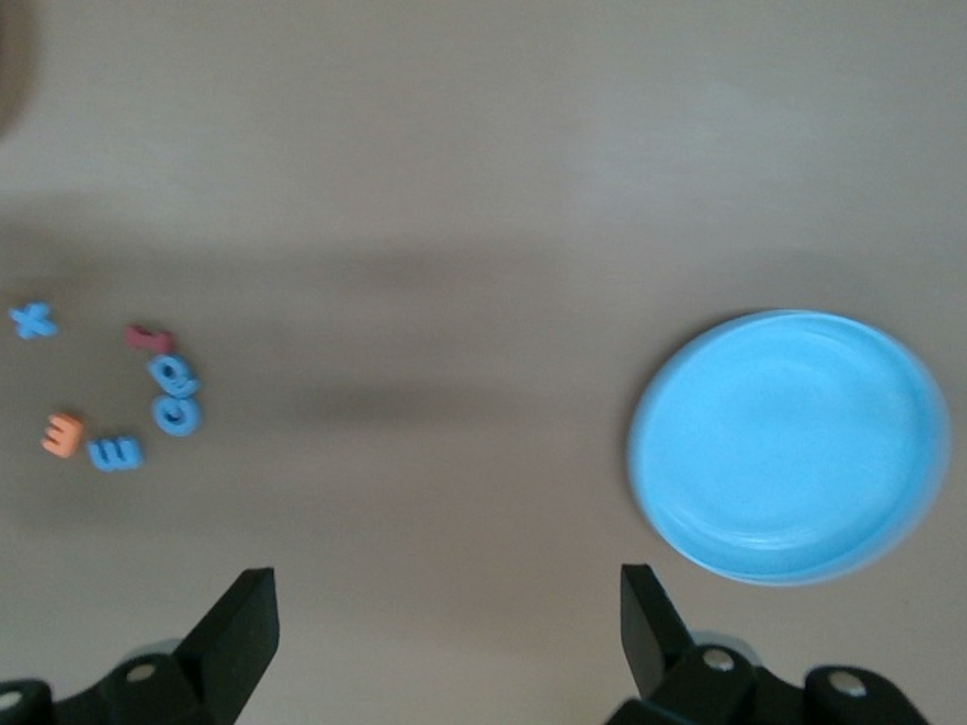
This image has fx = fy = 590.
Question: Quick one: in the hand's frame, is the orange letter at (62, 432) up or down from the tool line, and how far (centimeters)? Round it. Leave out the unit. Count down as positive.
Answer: 3

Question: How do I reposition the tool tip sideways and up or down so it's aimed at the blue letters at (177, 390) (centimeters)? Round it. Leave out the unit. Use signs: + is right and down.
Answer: -22, -1

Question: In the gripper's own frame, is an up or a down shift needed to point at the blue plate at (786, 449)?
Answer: down

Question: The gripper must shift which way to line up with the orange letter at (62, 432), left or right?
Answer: left

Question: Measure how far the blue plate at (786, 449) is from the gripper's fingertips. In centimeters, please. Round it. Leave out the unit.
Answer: 33

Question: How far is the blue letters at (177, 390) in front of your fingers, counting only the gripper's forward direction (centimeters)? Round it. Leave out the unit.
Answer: 28

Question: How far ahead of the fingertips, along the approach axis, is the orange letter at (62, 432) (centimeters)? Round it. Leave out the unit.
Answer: 29

